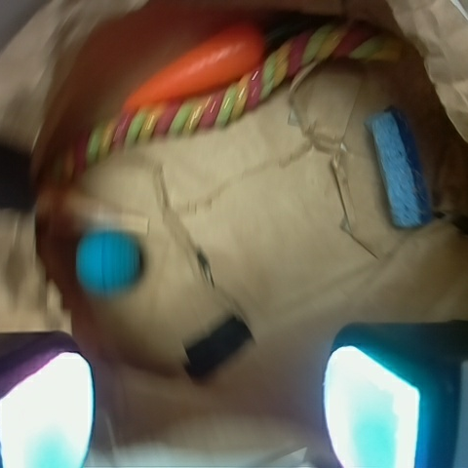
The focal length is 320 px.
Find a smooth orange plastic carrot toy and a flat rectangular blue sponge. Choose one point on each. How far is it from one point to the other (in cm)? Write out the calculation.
Smooth orange plastic carrot toy: pixel (197, 63), depth ≈ 18.7 cm
Flat rectangular blue sponge: pixel (397, 167), depth ≈ 17.4 cm
Offset across the image ≈ 12.8 cm
Depth offset = 18.7 - 17.4 = 1.3 cm
Distance = √(offset across the image² + depth offset²) = √(12.8² + 1.3²) = 12.9 cm
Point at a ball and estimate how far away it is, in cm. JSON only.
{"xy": [108, 261], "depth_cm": 19.0}
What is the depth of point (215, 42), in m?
0.183
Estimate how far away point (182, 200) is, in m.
0.214
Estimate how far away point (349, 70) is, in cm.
19.1
